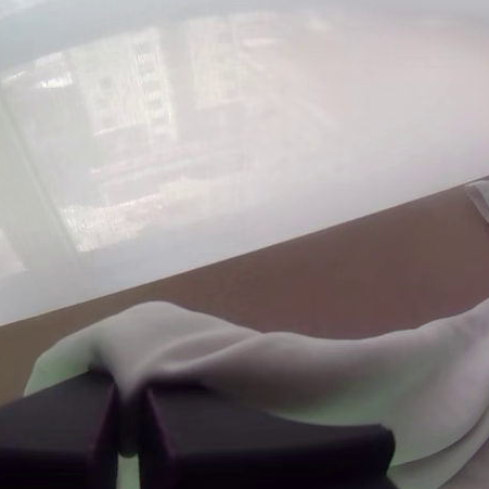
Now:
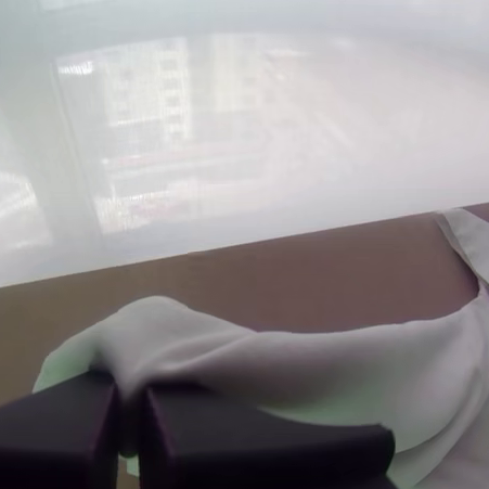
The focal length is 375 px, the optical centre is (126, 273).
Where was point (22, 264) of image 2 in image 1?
out of view
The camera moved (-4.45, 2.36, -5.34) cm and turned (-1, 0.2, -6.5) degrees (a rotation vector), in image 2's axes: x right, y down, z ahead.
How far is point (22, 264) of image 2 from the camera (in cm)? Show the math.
In image 1: out of view, so can't triangulate
Estimated depth ≈ 66.7 cm
